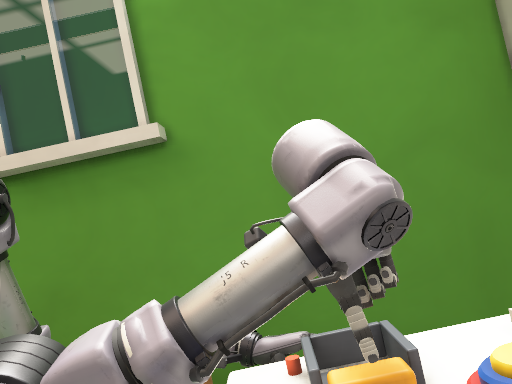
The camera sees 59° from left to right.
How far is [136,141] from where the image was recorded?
1.544 meters

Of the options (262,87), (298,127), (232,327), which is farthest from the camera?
(262,87)

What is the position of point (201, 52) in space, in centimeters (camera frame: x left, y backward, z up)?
(20.2, -166.1, 51.6)

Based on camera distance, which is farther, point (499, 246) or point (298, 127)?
point (499, 246)

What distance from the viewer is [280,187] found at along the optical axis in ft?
5.362

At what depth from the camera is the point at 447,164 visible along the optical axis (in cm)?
162.0

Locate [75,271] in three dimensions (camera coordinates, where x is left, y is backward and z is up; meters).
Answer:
(0.662, -1.644, -0.291)

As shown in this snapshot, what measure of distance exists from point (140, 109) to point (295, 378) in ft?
3.964

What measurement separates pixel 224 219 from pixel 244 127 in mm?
345

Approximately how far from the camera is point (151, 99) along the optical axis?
1.660 meters

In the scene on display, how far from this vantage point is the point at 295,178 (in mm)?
372

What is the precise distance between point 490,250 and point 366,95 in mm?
711

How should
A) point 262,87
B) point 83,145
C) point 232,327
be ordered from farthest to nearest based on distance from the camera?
point 262,87
point 83,145
point 232,327

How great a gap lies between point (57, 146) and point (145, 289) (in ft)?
1.942

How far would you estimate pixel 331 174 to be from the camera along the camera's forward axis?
347 mm

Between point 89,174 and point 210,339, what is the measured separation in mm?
1463

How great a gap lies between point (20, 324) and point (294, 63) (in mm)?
1251

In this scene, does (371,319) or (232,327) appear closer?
(232,327)

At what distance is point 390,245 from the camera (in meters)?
0.341

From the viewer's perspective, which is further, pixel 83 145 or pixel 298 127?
pixel 83 145

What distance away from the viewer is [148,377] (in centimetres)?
30.7

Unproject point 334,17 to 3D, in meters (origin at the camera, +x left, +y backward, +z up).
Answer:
(-0.289, -1.652, 0.642)

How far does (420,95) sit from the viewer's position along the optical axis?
1632 mm
